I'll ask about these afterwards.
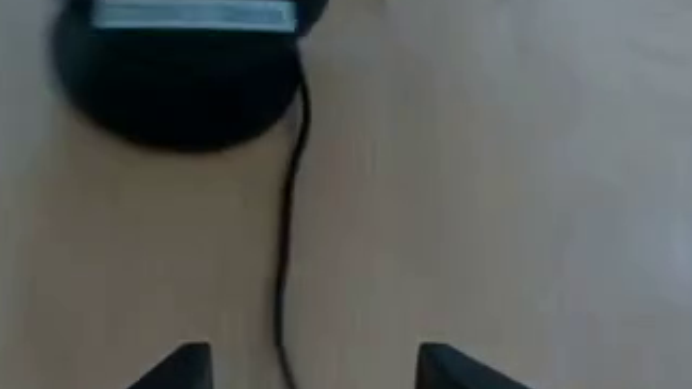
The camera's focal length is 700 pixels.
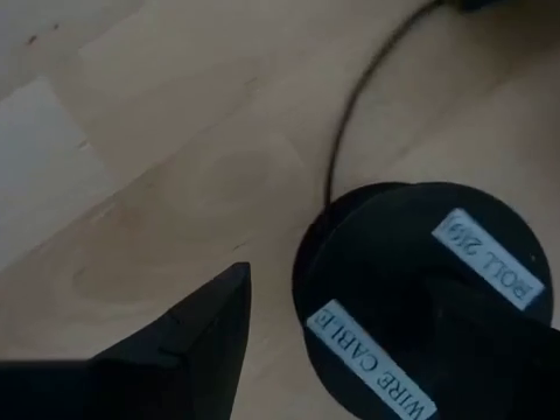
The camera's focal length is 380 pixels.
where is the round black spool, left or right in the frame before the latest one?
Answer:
left
